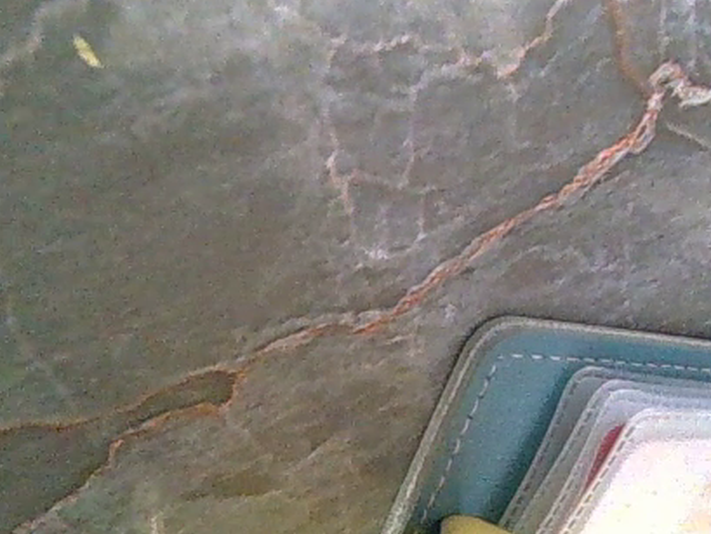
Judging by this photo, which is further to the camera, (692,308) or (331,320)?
(692,308)

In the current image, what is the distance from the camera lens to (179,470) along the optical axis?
0.07 meters

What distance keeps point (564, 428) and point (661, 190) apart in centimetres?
3.2

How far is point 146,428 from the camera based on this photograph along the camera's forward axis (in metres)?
0.07

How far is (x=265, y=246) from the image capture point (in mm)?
63

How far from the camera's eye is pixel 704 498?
0.10m

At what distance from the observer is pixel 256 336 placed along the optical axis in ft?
0.22

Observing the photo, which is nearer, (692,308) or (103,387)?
(103,387)

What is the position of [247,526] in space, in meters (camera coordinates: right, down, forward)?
(-0.012, 0.030, 0.079)

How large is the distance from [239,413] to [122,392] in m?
0.01

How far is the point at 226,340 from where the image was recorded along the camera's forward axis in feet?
0.22

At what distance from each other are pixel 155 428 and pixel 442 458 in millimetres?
35

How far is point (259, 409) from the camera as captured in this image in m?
0.07

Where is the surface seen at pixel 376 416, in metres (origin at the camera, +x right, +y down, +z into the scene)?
(0.002, 0.017, 0.078)

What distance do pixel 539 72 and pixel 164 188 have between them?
0.04 m

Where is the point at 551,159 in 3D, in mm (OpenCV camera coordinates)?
(21, -11, 71)

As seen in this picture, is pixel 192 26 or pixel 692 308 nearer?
pixel 192 26

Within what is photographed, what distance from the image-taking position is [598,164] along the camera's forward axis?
7.4 cm

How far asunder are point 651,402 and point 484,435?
0.02 metres

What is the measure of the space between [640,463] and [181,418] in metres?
0.06

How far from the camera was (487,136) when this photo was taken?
66mm
